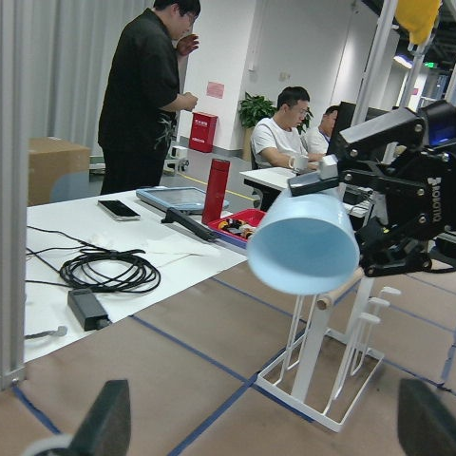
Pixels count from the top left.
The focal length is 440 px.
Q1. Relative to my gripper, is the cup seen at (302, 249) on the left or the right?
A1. right

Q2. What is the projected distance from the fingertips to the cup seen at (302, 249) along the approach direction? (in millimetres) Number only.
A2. 230

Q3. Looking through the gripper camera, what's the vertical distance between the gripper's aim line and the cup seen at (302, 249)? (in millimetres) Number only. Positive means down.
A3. -15

